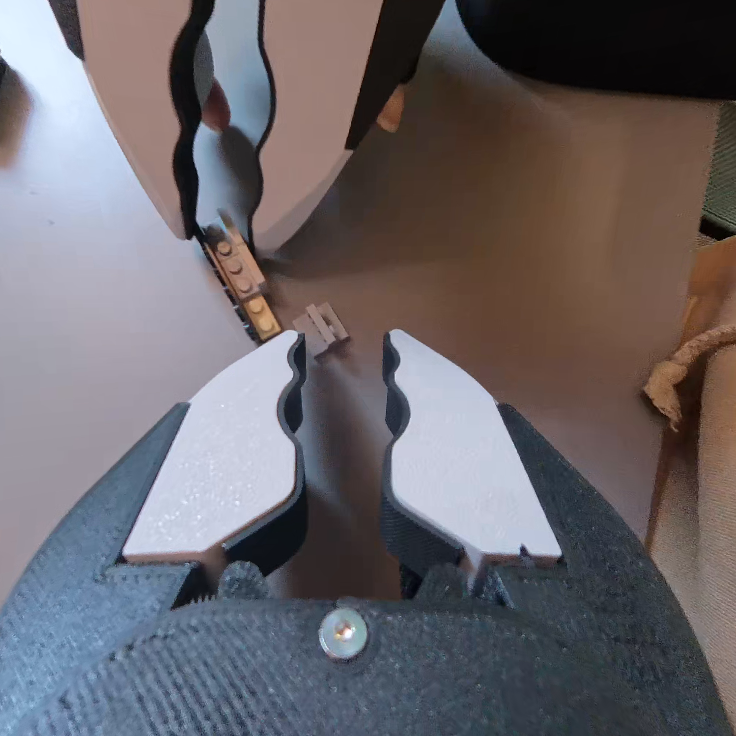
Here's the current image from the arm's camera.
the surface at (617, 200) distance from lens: 18.1 centimeters
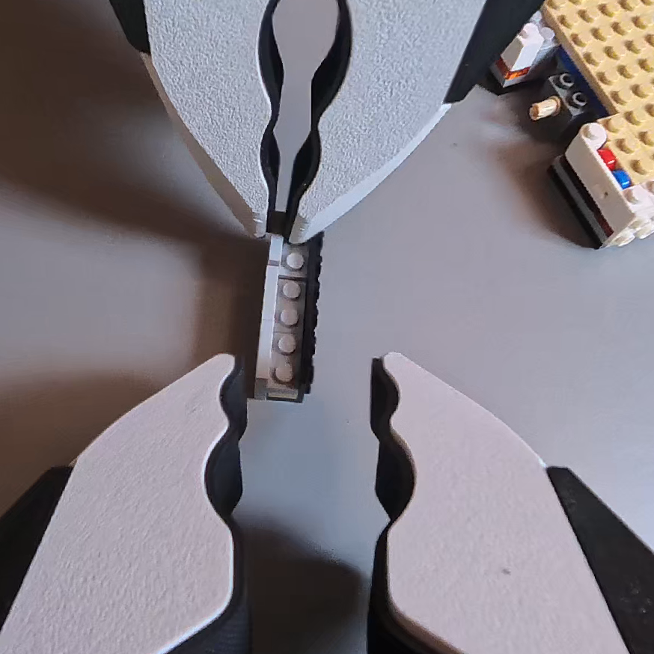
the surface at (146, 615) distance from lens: 6.7 centimeters
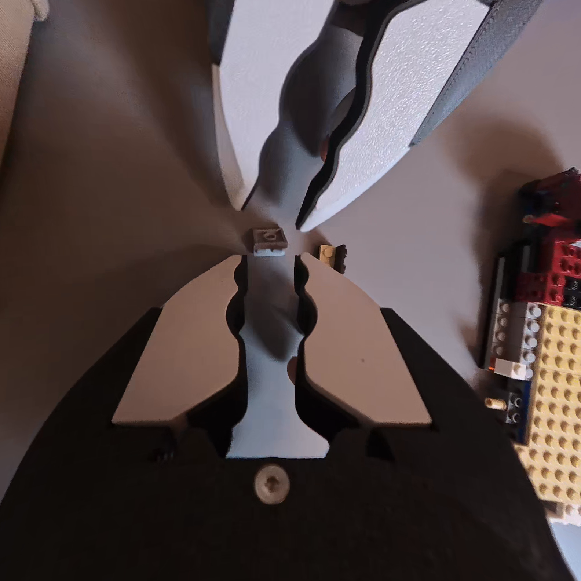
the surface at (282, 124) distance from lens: 15.6 centimeters
